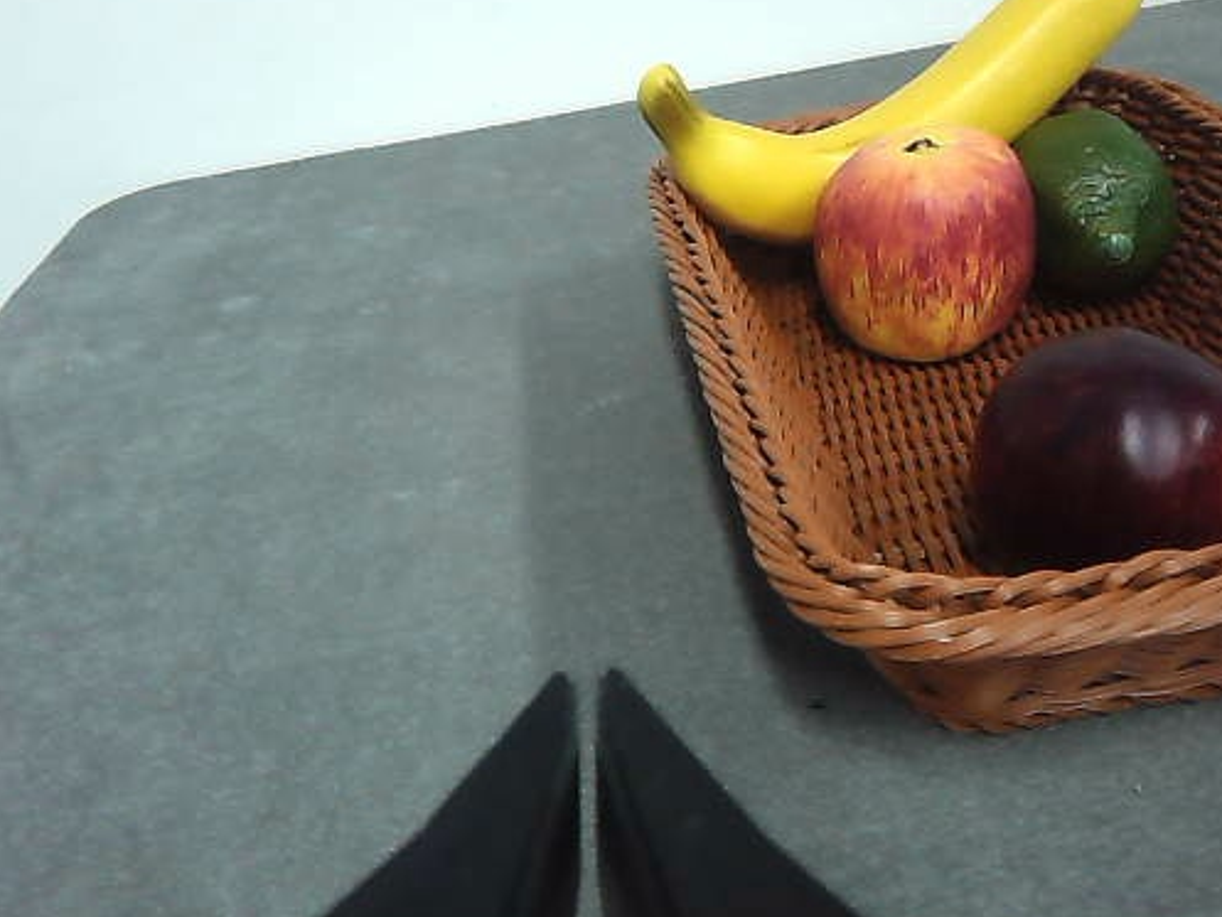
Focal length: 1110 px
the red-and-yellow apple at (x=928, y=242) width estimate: 67 millimetres
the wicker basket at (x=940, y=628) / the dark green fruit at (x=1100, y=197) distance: 215 millimetres
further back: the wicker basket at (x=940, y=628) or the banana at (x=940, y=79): the banana
